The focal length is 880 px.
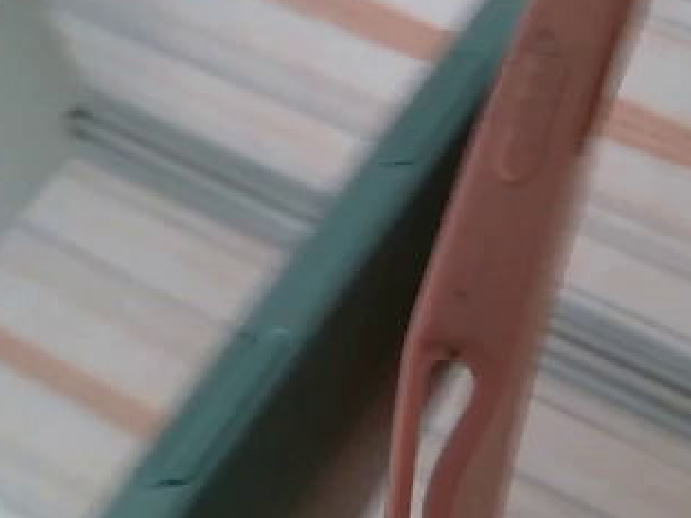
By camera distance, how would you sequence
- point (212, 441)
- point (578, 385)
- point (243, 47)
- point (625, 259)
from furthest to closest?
point (578, 385) > point (243, 47) > point (625, 259) > point (212, 441)

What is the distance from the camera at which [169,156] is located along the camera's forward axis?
0.951 m

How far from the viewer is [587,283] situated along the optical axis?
0.765 metres

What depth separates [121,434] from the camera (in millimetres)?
825

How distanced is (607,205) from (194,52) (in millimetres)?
390

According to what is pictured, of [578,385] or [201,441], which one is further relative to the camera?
[578,385]

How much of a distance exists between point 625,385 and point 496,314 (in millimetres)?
767

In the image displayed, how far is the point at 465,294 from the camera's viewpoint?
85 millimetres

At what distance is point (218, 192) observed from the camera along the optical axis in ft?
3.048

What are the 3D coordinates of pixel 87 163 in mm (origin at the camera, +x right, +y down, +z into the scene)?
(-274, -101, 976)

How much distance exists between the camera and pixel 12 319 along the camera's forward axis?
2.925 feet

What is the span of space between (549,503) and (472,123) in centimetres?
72.1

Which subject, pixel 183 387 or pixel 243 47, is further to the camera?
pixel 183 387

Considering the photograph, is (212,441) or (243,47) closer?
(212,441)

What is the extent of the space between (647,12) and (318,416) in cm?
47.0

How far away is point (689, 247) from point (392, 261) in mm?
610

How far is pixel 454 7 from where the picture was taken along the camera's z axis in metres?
0.588

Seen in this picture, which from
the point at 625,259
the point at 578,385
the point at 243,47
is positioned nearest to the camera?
the point at 625,259

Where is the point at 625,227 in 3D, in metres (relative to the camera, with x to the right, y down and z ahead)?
(0.220, -0.024, 0.672)

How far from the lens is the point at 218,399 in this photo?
0.278 feet

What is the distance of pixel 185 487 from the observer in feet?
0.265

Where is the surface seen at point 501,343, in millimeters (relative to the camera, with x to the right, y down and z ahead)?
(15, 8, 85)

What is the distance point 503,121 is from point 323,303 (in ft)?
0.088
